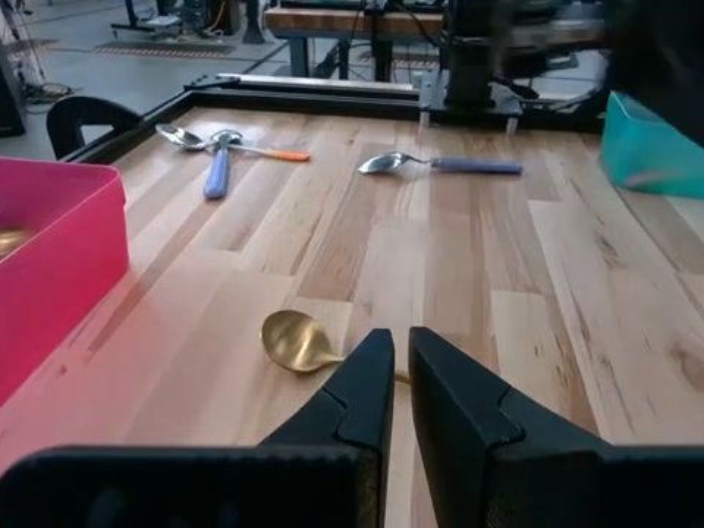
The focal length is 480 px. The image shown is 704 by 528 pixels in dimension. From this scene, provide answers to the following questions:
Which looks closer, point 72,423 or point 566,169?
point 72,423

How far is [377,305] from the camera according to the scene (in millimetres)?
297

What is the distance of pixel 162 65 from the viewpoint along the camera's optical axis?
13.096 ft

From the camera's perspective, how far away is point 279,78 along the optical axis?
698 millimetres

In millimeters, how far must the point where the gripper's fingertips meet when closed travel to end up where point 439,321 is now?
181

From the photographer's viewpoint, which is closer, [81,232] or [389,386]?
[389,386]

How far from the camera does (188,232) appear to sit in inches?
14.46

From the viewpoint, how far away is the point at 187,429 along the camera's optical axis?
220 mm

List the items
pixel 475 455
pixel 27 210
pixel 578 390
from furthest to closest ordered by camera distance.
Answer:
pixel 27 210
pixel 578 390
pixel 475 455

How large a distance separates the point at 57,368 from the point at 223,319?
8.8 centimetres

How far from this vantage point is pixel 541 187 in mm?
443

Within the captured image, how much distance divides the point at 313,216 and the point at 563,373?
0.224m

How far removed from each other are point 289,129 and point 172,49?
469.6 centimetres

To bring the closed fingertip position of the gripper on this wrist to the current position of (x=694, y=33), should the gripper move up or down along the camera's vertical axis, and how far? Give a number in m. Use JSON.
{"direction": "up", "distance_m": 0.126}

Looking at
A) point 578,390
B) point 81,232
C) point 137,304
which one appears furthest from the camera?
point 137,304

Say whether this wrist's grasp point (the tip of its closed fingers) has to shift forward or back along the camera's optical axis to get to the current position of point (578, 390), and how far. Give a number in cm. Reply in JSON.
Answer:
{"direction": "forward", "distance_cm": 13.2}

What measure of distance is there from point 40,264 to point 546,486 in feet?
0.852

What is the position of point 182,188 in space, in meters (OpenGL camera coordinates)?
(-0.151, 0.068, -0.428)

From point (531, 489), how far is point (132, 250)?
345 millimetres

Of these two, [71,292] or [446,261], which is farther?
[446,261]

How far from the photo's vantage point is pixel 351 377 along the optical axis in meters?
0.078

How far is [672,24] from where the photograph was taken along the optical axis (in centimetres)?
21.7

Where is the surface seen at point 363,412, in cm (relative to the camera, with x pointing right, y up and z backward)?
(0.2, -2.1, -6.5)

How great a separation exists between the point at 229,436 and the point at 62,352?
0.114 m

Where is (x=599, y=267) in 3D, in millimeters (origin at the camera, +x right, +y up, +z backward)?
(177, -3, -335)

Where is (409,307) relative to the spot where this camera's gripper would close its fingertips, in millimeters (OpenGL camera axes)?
(24, -7, -187)

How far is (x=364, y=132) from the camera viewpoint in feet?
1.829
